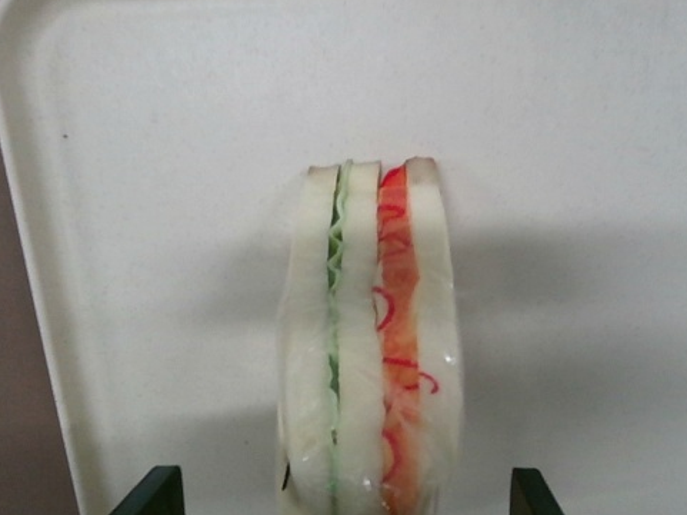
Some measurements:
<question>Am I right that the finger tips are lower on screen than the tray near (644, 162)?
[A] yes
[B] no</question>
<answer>A</answer>
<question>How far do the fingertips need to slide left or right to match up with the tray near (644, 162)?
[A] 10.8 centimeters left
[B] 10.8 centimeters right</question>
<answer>B</answer>
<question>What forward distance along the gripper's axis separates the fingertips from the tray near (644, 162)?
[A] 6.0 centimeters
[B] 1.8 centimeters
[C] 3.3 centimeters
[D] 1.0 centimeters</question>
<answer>A</answer>
